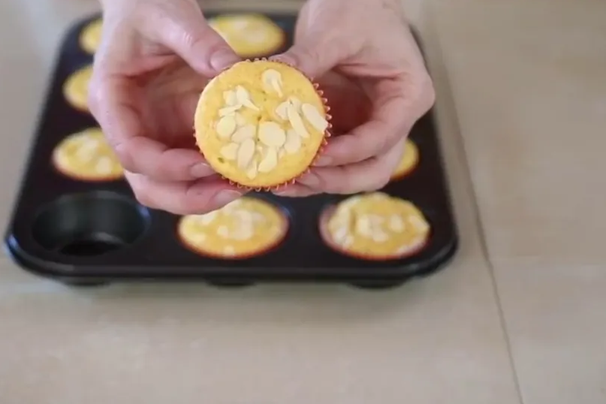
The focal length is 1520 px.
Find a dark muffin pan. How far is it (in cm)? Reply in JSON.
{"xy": [147, 236], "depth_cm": 88.5}
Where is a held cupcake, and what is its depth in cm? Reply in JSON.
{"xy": [261, 124], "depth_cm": 79.6}
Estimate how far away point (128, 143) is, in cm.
81.8
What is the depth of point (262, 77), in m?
0.798
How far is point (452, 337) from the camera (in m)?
0.849
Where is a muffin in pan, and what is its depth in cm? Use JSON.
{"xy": [235, 230], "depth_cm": 88.8}
